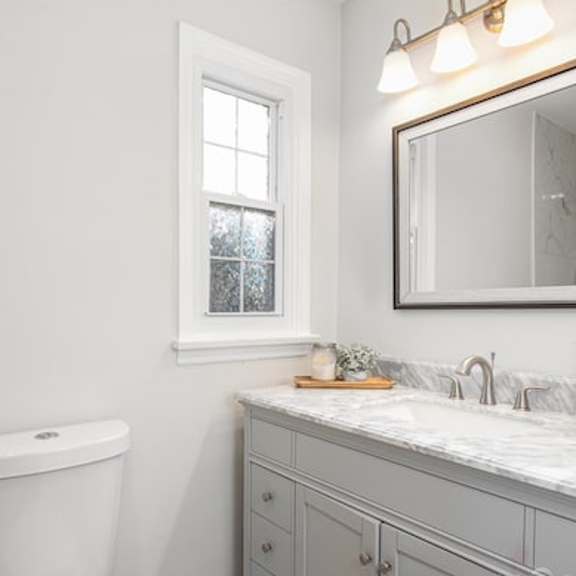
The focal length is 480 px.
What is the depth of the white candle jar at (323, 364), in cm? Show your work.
Opposite edges: (324, 342), (324, 381)
Physical span ≈ 15.2 cm
Span in pixels = 381 - 342 = 39 px
Distance = focal length × physical span / span in pixels = 480 × 15.2 / 39 = 187.1 cm
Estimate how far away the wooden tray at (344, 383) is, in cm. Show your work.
Opposite edges: (293, 383), (395, 383)
Physical span ≈ 38.2 cm
Span in pixels = 395 - 293 = 102 px
Distance = focal length × physical span / span in pixels = 480 × 38.2 / 102 = 179.8 cm
